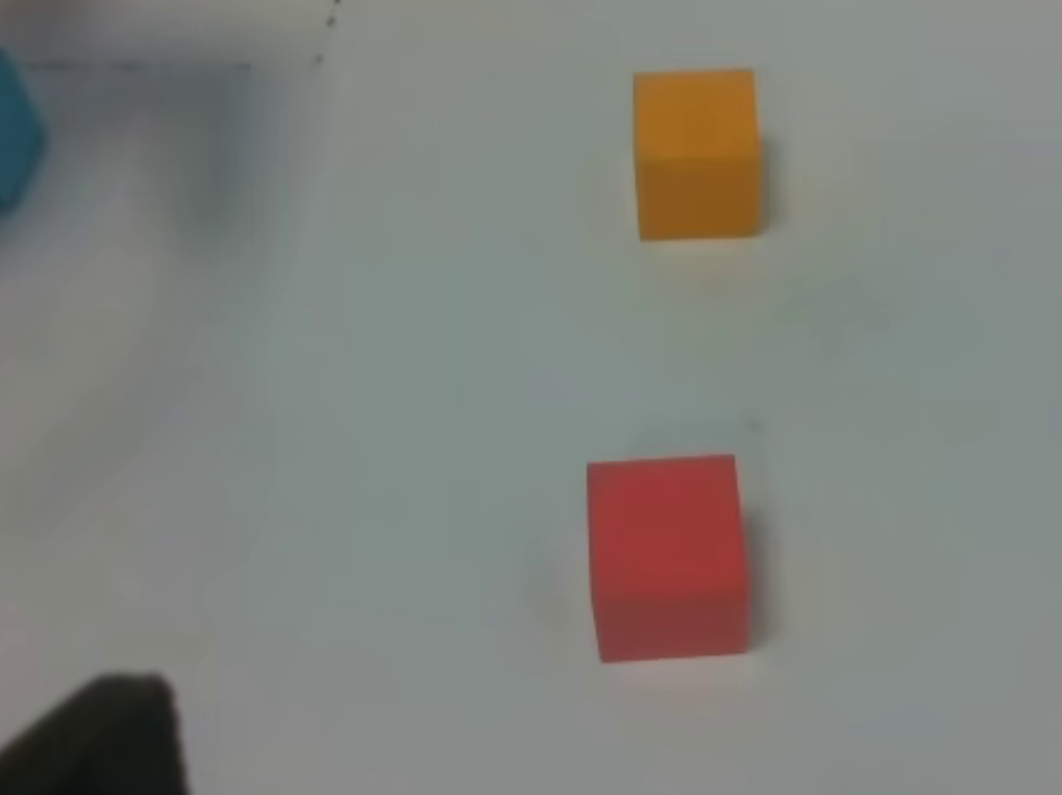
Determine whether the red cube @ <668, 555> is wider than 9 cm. nope
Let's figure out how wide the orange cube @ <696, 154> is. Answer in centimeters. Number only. 3.9
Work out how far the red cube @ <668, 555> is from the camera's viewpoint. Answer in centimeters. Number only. 34.5
